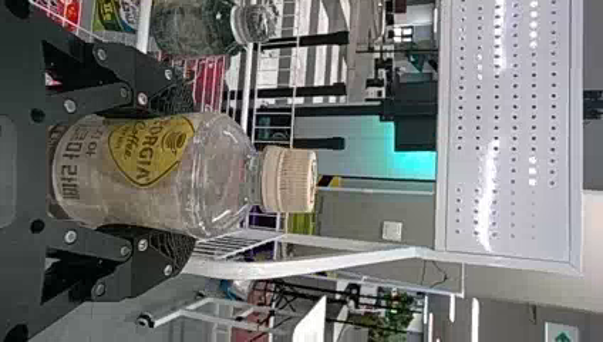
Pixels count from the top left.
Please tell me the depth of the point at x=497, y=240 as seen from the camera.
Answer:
The camera is 0.450 m from the point at x=497, y=240.
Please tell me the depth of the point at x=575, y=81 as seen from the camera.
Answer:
The camera is 0.443 m from the point at x=575, y=81.
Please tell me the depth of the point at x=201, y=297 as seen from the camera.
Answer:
The camera is 1.947 m from the point at x=201, y=297.
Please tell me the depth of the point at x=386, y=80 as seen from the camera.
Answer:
The camera is 8.447 m from the point at x=386, y=80.
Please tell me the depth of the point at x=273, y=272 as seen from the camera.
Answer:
The camera is 0.303 m from the point at x=273, y=272.
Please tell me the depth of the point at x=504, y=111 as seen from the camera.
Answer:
The camera is 0.462 m from the point at x=504, y=111.
